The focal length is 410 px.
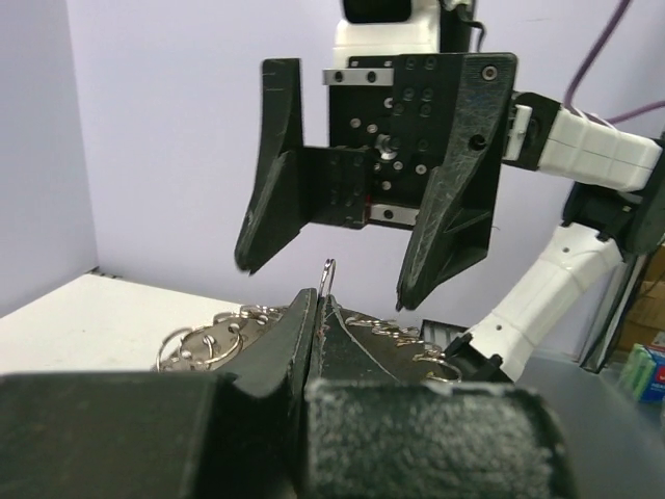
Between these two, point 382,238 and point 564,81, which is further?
point 382,238

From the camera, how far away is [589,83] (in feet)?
2.035

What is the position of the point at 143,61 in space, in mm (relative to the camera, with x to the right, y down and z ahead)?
(-351, -362, 761)

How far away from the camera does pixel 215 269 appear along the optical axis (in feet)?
2.877

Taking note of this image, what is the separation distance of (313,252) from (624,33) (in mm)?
605

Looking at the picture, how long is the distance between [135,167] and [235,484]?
0.909 metres

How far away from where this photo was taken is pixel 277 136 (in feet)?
0.771

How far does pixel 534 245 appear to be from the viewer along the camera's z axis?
0.724 metres

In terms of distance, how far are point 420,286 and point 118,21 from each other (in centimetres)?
83.8

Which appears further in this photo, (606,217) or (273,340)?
(606,217)

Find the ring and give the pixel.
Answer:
[328,274]

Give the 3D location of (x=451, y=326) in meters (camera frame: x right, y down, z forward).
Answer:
(0.240, 0.144, 0.809)

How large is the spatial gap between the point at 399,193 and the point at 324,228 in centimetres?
55.4

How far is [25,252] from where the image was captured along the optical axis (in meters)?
0.739

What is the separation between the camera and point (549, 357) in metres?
0.749

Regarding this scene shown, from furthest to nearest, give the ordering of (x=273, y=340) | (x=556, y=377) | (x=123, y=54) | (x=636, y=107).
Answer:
(x=123, y=54)
(x=556, y=377)
(x=636, y=107)
(x=273, y=340)

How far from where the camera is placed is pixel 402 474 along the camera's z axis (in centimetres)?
2.9

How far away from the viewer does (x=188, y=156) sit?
805mm
